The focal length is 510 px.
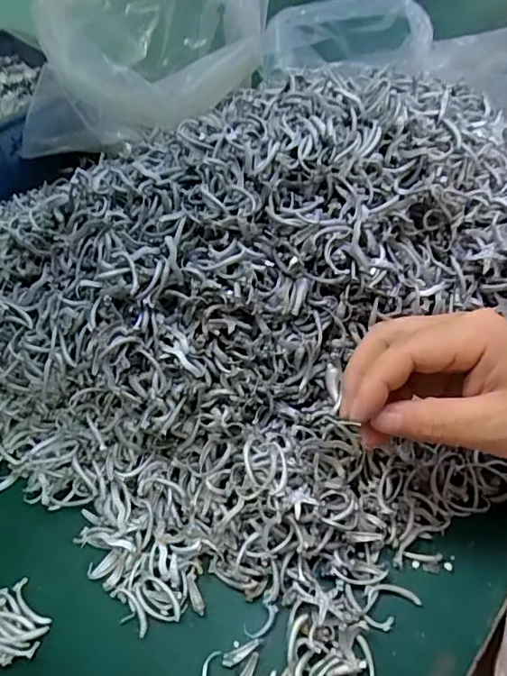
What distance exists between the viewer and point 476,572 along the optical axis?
0.293 metres

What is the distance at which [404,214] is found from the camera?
32.8cm

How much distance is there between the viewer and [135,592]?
290mm

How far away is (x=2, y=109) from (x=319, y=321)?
16.56 inches

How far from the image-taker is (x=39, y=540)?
31.3 cm

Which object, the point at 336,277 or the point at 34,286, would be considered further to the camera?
the point at 34,286

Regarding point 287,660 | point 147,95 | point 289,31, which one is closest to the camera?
point 287,660

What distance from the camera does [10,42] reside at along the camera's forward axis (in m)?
0.583

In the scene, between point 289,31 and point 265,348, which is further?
point 289,31

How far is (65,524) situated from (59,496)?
0.018m

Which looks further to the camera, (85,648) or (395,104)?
(395,104)

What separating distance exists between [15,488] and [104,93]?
0.978 feet

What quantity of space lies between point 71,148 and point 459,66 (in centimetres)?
37.1

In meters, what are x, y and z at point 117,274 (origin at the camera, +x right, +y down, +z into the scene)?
(-0.082, -0.039, 0.312)

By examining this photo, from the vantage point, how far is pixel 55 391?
0.330 metres

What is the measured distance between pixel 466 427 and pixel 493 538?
0.111 meters

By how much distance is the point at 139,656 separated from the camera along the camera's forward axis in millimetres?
276

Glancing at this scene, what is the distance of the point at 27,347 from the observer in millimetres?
328

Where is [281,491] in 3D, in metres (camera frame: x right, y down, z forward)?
(0.016, 0.085, 0.283)

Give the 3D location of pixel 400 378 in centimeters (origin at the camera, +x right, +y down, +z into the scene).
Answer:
(7.0, 1.9, 24.4)

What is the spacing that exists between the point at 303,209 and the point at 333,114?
71 millimetres

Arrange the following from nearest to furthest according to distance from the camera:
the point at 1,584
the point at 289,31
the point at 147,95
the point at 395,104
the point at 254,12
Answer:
the point at 1,584 < the point at 395,104 < the point at 147,95 < the point at 254,12 < the point at 289,31

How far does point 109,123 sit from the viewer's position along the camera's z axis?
16.90 inches
